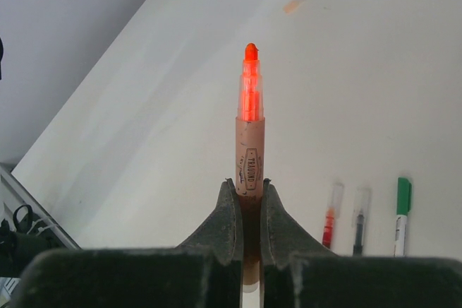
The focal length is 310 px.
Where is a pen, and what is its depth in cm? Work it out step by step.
Location: (250, 110)
Edges: (235, 167), (262, 167)
Apparent size = 262 - 235 = 27 px
Real size ~ 1.0 cm
Depth = focal length * real size / apparent size = 310 * 1.0 / 27 = 11.5 cm
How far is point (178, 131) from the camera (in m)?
0.50
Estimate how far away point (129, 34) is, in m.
0.68
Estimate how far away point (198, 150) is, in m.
0.47
